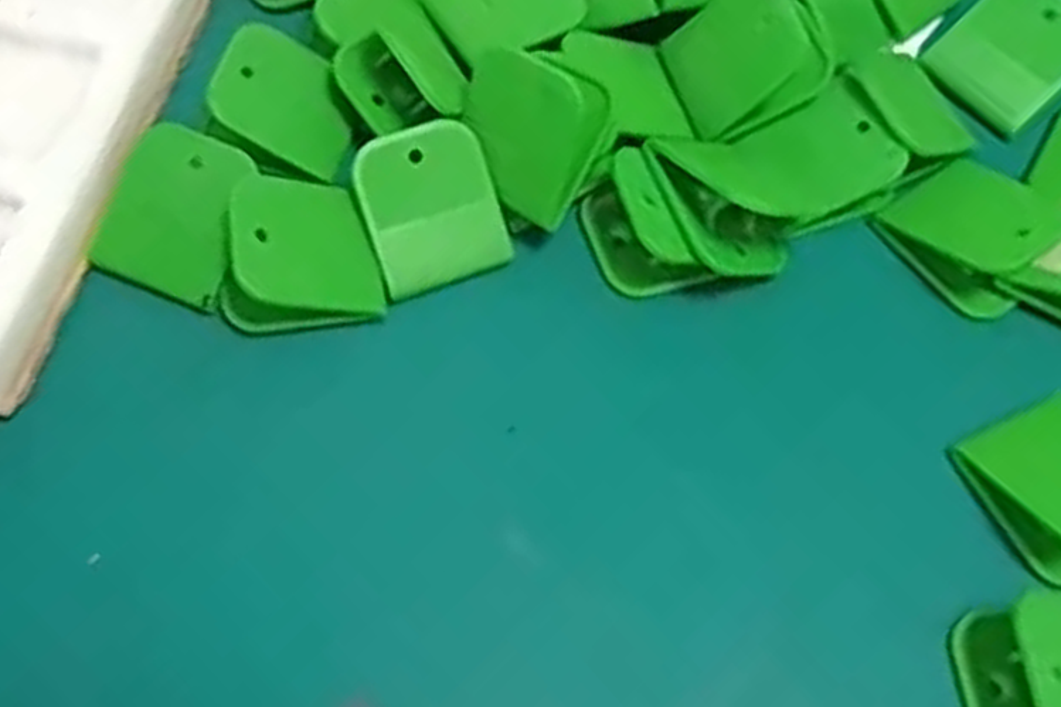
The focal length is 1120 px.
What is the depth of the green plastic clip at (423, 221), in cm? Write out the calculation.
Edge pixels: (403, 130), (454, 282)
Physical size ≈ 5.7 cm
Size in the image = sqrt((454 - 403)^2 + (282 - 130)^2) = 160 px
Depth = focal length * physical size / size in the image = 1120 * 5.7 / 160 = 39.9 cm
